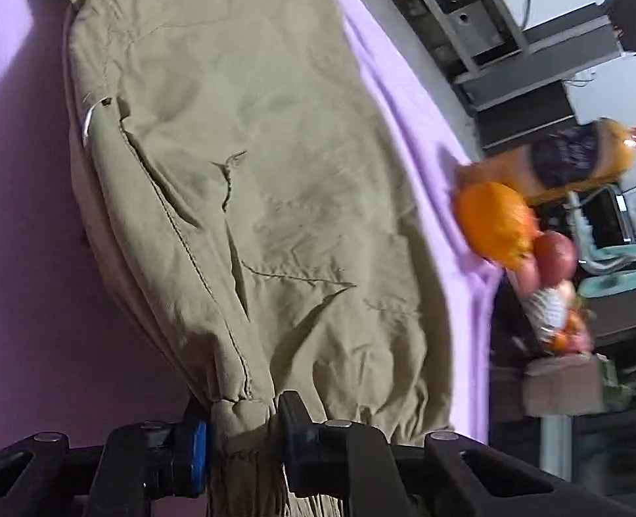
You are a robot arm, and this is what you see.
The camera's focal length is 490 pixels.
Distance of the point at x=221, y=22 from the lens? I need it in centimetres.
Approx. 28.2cm
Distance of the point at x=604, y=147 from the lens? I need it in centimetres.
Approx. 48.3cm
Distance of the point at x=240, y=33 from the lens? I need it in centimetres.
Approx. 29.3cm
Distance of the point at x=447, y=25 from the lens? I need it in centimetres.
Approx. 208.1cm
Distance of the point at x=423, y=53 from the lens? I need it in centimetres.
Approx. 216.8cm
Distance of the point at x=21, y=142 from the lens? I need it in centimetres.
Approx. 19.3cm
